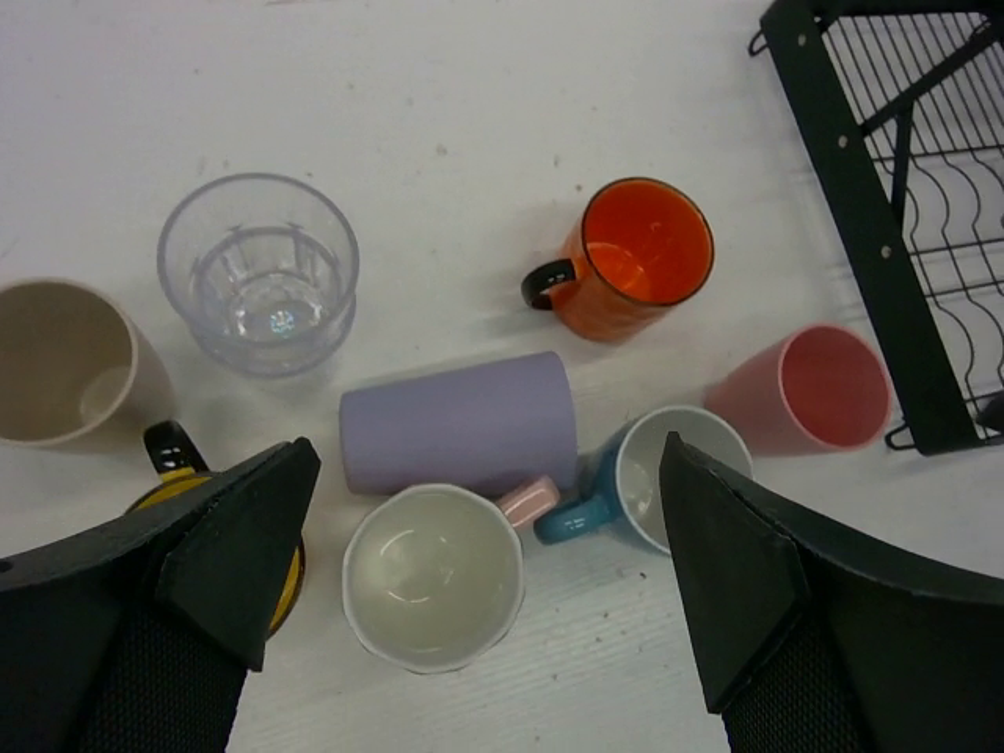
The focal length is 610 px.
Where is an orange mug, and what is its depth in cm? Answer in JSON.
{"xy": [636, 254], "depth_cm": 44.7}
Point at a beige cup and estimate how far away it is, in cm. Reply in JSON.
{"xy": [85, 383], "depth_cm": 34.3}
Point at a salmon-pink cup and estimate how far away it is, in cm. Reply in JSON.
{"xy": [813, 392], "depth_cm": 41.3}
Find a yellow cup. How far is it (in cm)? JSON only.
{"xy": [176, 458], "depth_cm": 29.4}
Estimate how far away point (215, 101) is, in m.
0.419
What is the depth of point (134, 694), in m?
0.081
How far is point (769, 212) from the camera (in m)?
0.506
